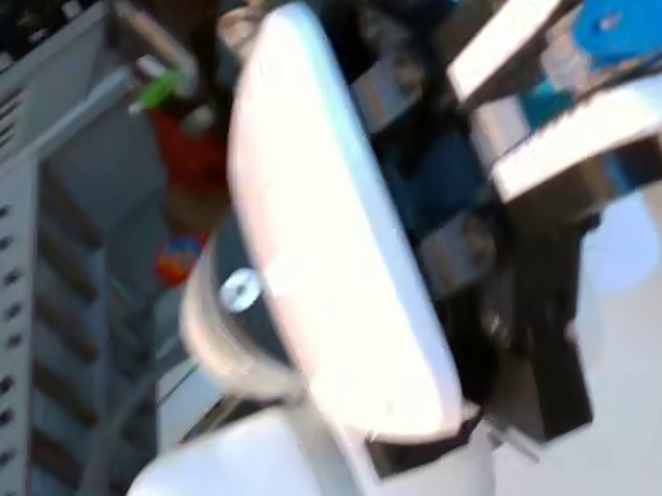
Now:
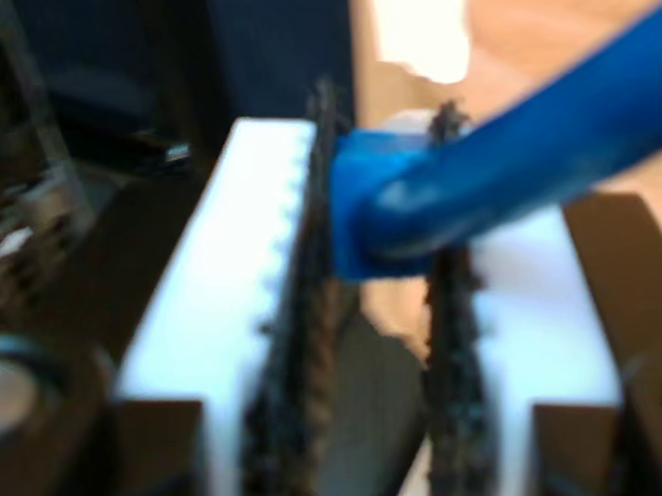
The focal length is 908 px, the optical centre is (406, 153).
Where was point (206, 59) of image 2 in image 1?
out of view
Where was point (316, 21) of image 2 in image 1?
out of view
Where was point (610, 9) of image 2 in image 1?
out of view
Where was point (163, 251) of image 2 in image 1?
on the gripper
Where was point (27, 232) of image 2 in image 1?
out of view
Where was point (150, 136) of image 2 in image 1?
out of view
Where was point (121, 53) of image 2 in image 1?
out of view
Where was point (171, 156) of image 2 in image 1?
out of view
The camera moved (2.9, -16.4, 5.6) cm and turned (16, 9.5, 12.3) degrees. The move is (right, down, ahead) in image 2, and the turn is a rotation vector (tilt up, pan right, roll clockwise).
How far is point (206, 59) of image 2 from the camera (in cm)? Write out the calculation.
In image 1: out of view, so can't triangulate
Depth by eye ~ 56.6 cm
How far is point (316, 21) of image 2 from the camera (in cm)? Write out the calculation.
In image 1: out of view, so can't triangulate
Depth by eye ~ 51.8 cm
